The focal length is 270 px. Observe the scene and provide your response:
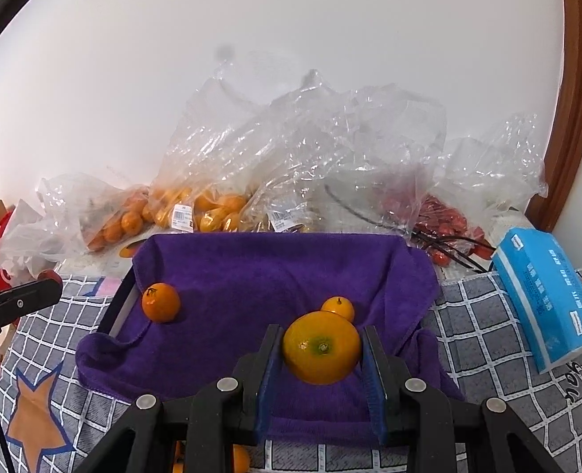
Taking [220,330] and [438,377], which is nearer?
[438,377]

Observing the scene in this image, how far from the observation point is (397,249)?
278 millimetres

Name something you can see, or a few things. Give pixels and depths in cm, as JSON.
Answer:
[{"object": "mandarin", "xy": [160, 302], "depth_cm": 25.3}]

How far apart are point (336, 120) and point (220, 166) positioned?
0.186 meters

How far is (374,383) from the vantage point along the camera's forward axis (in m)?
0.073

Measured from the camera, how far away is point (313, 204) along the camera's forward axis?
0.321 metres

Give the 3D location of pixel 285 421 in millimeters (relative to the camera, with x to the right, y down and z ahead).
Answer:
(-7, 126, 158)

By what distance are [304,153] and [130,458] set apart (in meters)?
0.305

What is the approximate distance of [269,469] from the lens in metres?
0.153

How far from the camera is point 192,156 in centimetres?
36.2

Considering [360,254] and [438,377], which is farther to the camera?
[360,254]

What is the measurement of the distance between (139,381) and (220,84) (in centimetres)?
32.5

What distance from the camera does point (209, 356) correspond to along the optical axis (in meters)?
0.235

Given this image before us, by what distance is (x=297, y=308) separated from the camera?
0.874 feet

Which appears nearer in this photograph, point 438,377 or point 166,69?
point 438,377

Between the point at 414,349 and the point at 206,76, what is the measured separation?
0.436 metres

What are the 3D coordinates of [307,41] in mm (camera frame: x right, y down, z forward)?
(14, -273, 311)

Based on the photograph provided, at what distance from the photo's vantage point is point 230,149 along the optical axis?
36.0 centimetres
